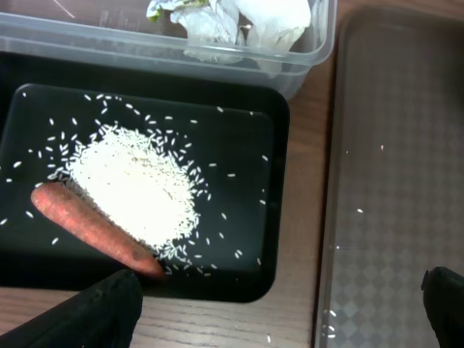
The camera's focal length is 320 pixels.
the black tray at pixel (27, 90) side-to-side offset	left by 240 millimetres
